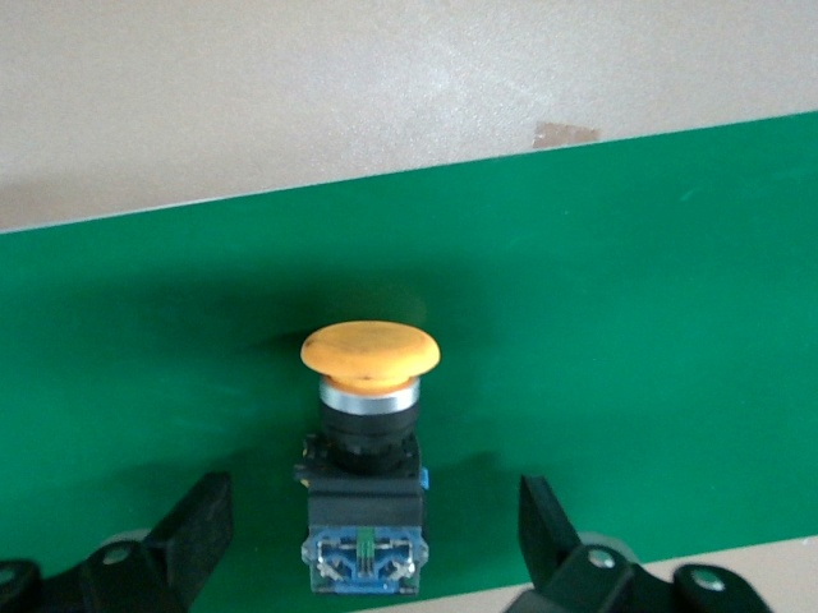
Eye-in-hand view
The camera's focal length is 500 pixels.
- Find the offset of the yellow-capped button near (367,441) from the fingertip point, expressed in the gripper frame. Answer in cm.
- 0.2 cm left, 2.7 cm up and 2.8 cm back
